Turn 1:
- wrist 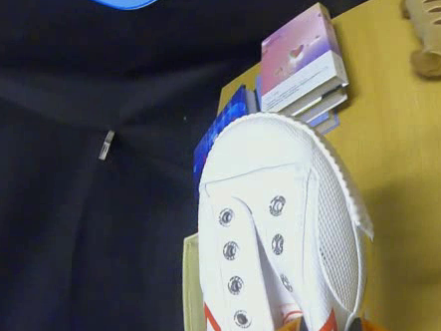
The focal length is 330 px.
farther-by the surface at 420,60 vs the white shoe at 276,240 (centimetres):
24.6
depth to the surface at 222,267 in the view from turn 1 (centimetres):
14.5
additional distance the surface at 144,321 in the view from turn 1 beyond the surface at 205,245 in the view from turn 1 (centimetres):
83.2
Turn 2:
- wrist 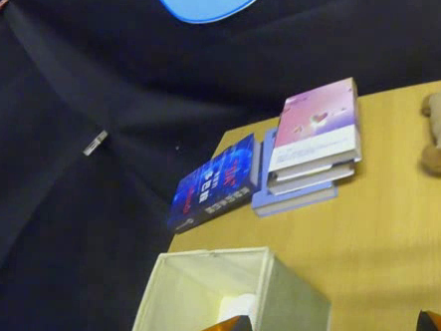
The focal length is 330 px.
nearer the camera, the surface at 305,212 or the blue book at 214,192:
surface at 305,212
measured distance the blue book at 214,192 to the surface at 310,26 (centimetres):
50.6
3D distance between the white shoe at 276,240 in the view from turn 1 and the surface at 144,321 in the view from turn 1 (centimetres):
106.7
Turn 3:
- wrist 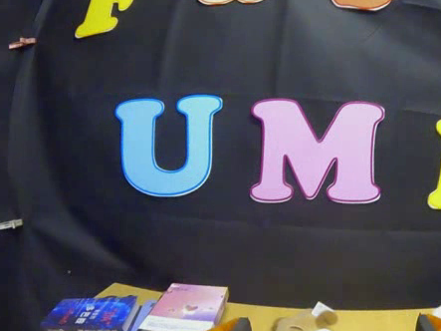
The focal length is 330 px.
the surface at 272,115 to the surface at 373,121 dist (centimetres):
29.4
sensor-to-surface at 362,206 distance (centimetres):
88.2
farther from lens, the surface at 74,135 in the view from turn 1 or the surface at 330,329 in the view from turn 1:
surface at 74,135 in the view from turn 1
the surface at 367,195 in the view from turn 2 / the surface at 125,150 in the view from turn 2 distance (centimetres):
94.7
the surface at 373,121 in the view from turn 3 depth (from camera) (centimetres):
86.2
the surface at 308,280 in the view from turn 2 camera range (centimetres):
47.1
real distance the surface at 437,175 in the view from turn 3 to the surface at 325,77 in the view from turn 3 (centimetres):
48.5
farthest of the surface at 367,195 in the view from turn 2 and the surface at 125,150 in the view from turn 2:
surface at 125,150 in the view from turn 2
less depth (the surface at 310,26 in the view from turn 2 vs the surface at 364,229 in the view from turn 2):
surface at 364,229 in the view from turn 2
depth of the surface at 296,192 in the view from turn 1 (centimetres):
13.2
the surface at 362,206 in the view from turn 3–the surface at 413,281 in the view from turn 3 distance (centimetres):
35.0
